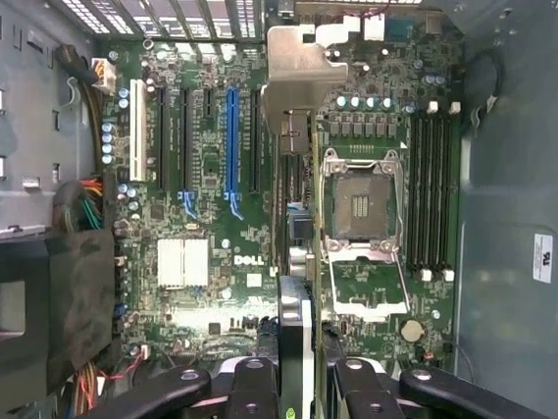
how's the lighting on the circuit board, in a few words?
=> bright enough to see clearly
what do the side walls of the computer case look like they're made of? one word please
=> metal
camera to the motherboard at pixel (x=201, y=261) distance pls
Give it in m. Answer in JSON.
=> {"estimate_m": 0.341}
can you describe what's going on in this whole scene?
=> the camera is looking down into an open dell computer case with a green motherboard inside. a black gripper at the bottom is holding a thin card edge-on over the board. there are expansion slots to the left of the card and a cpu socket with memory slots to the right.
